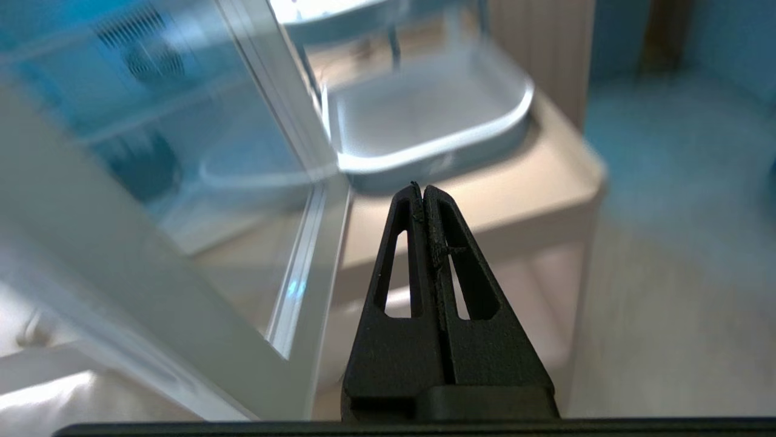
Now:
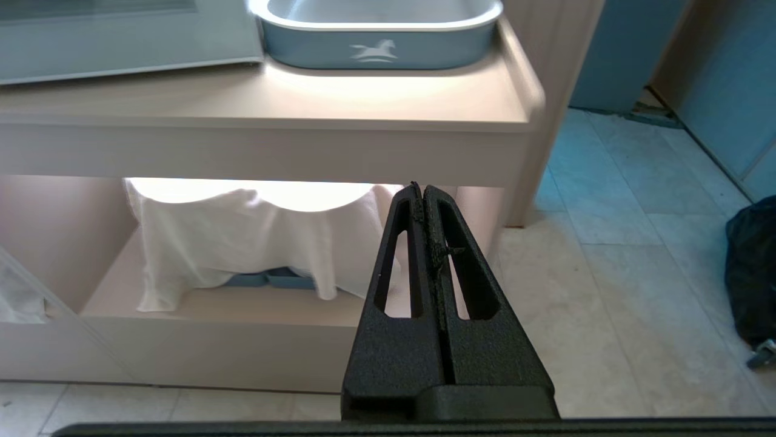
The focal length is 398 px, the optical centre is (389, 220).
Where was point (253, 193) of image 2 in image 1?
hidden
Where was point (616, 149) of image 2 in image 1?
[634, 116]
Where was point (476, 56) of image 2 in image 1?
[521, 136]
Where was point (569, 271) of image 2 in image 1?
[631, 252]
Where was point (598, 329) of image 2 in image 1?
[680, 302]
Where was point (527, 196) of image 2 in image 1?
hidden
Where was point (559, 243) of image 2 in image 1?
[612, 227]
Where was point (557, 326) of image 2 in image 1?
[639, 311]
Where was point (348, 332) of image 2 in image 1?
hidden
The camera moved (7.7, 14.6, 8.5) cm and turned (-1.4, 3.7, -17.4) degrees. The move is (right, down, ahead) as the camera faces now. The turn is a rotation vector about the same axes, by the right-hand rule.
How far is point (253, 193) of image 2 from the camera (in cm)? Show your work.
In image 1: hidden, so can't triangulate
Depth by eye ≈ 72.5 cm
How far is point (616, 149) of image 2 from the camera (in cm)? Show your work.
In image 1: (634, 116)
Lens distortion: small
With the camera's turn undone = (634, 116) rotated by (1.4, -3.7, 17.4) degrees = (621, 182)
Parallax in y = 182 − 149 = 33 px
Pixels from centre = 182 − 220 = -38 px
Depth = (focal length × move down − pixels from centre × move ahead) ÷ parallax = (398 × 14.6 − (-38) × 8.5) ÷ 33 = (5810.8 − (-323)) ÷ 33 = 6133.8 ÷ 33 = 185.9 cm
